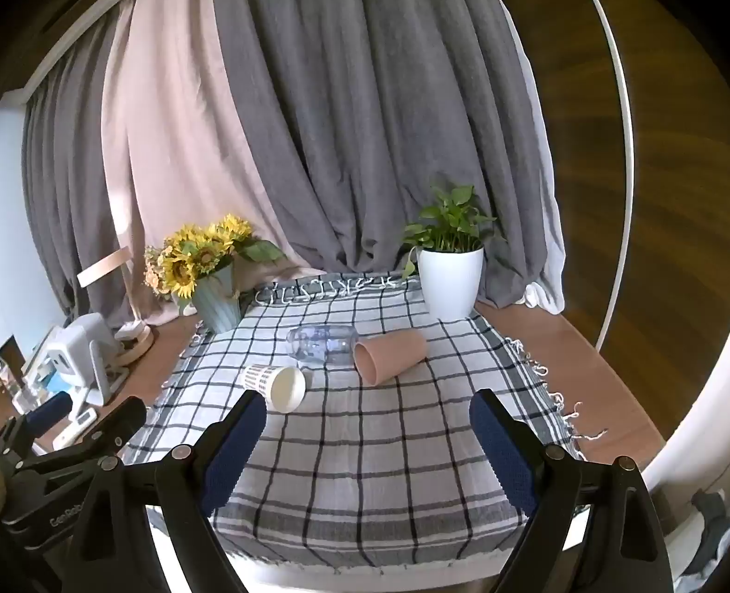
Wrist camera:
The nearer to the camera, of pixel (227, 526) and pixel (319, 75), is pixel (227, 526).
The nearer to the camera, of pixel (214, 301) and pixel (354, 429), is pixel (354, 429).
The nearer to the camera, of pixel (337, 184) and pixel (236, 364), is pixel (236, 364).
